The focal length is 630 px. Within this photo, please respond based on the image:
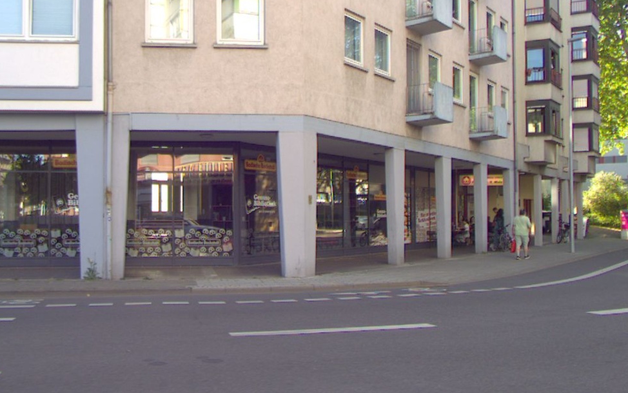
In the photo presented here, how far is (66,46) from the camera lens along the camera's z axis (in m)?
13.6

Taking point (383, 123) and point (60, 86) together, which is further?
point (383, 123)

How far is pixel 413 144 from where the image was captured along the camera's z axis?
75.8ft

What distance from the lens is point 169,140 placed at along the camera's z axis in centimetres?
1745

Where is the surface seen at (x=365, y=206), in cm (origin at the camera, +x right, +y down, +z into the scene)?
(182, 34, 2454)

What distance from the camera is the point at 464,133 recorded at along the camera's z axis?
2497cm

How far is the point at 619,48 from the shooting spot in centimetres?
5690

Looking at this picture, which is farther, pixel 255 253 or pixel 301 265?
pixel 255 253

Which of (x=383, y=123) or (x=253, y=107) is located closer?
(x=253, y=107)

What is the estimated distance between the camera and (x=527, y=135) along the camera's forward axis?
30925 mm

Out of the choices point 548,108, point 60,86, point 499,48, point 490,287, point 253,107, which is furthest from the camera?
point 548,108

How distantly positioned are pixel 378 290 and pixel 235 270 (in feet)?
12.6

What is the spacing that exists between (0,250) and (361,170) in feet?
44.0

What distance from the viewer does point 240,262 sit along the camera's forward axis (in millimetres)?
15889

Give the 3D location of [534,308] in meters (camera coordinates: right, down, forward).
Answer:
(3.00, 1.49, 9.51)

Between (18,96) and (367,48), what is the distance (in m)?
9.68

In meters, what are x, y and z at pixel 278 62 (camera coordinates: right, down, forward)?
(-0.88, -3.07, 15.22)

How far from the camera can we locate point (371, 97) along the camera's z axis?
1854cm

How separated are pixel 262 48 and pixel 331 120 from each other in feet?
8.99

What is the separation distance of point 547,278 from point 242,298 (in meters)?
7.18

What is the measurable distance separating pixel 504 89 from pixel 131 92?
767 inches

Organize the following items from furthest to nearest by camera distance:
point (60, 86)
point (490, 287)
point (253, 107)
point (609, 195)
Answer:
point (609, 195) → point (253, 107) → point (60, 86) → point (490, 287)

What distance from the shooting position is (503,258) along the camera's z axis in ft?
66.9
